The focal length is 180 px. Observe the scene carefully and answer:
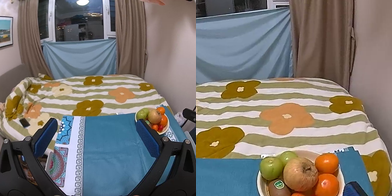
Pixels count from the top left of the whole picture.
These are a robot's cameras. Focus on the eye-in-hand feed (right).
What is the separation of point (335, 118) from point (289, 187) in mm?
688

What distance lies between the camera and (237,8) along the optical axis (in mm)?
1406

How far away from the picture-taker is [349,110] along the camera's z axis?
3.354ft

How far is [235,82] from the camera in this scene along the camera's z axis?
1.319 meters

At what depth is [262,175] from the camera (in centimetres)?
36.0

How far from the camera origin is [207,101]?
111.9cm

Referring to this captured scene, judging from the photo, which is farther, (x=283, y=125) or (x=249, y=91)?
(x=249, y=91)

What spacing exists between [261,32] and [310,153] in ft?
4.356

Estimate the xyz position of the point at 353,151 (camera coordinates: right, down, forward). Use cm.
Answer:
(18.1, 14.9, 49.2)

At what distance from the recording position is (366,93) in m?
1.274

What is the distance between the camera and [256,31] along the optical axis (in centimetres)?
149.5

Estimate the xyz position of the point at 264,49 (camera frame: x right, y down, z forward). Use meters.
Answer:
(-0.253, -0.450, 1.581)

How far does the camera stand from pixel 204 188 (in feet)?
1.162

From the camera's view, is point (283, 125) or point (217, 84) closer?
point (283, 125)

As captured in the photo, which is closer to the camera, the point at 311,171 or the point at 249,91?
the point at 311,171

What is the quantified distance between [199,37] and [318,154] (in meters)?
1.502

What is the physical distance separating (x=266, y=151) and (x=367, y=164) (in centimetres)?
44.1
